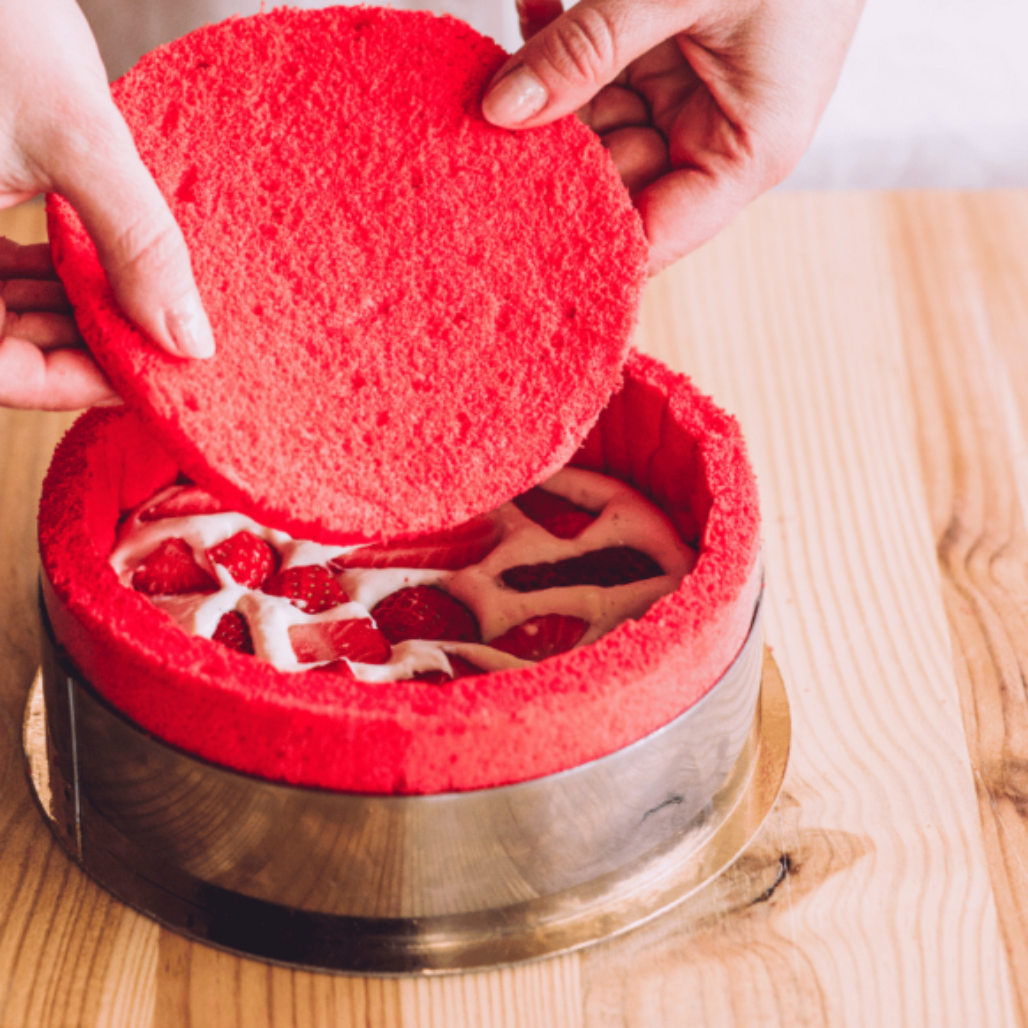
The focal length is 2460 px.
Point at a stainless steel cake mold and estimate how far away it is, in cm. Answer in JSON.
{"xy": [410, 841], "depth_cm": 59.2}
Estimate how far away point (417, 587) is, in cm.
65.7
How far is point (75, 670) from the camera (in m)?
0.620
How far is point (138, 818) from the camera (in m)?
0.624
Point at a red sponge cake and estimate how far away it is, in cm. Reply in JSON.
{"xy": [410, 710], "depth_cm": 57.7}
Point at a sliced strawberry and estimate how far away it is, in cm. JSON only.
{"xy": [431, 548], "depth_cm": 66.9}
